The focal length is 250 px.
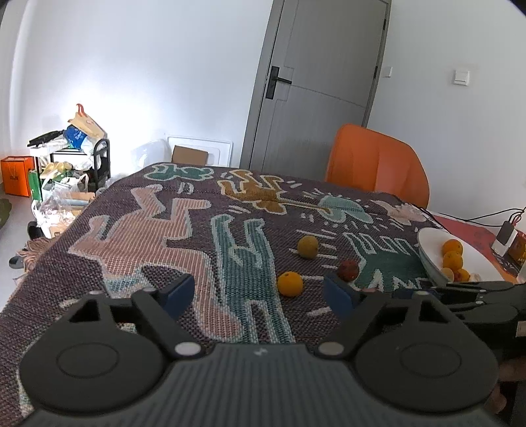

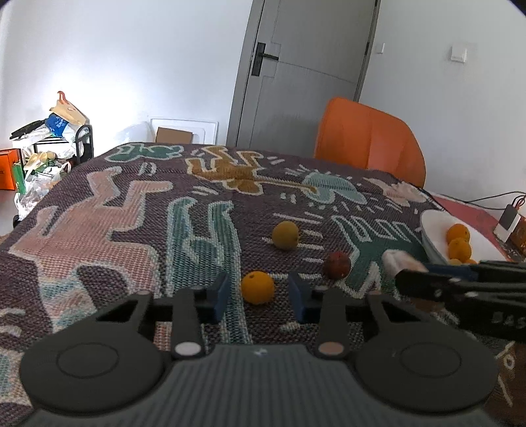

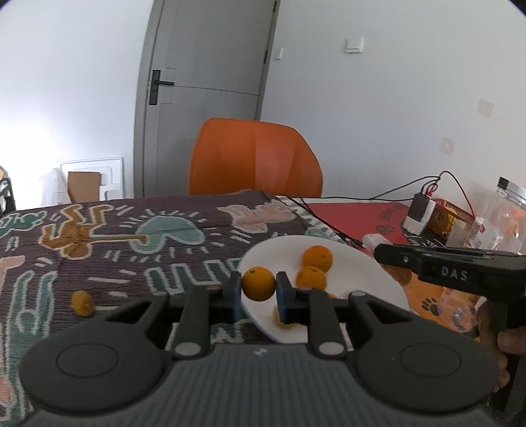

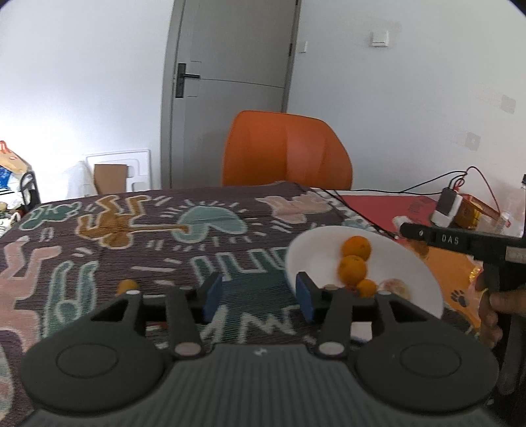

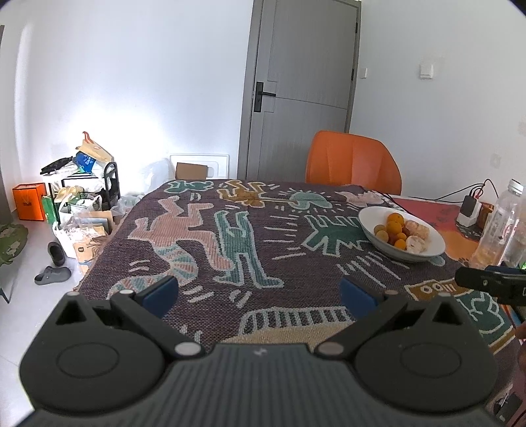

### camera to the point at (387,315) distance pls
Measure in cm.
7.2

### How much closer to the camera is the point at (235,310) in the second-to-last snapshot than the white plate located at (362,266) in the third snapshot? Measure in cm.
7.5

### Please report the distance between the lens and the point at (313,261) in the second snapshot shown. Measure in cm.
22.3

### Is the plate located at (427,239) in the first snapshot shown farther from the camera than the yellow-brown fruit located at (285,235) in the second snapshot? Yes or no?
yes

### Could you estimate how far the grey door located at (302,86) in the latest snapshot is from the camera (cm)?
166.4

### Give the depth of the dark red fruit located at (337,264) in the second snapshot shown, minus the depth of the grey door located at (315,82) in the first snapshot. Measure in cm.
-128.4

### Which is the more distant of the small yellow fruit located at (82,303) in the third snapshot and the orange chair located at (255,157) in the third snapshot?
orange chair

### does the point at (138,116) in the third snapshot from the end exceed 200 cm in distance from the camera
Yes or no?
no

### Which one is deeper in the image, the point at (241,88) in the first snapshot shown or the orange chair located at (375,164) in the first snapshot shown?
point at (241,88) in the first snapshot shown

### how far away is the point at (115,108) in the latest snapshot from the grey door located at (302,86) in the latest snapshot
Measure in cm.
147.5

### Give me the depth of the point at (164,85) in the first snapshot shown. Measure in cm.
138.7

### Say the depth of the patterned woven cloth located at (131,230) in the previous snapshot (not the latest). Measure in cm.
33.2

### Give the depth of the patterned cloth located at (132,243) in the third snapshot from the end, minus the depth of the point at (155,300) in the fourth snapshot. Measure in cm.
23.1

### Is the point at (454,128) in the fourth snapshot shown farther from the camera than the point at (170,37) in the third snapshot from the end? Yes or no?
no

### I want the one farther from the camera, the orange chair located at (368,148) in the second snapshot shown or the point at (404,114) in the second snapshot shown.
point at (404,114) in the second snapshot shown

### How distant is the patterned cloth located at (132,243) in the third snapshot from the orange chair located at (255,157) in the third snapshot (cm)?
58.3

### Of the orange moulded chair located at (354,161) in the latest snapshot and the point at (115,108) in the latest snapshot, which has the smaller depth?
orange moulded chair located at (354,161) in the latest snapshot

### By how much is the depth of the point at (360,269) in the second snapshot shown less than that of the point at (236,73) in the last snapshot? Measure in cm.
133.6

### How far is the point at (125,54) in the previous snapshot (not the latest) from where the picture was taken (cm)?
109.7

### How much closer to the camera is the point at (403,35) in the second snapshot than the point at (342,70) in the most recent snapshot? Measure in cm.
64.8

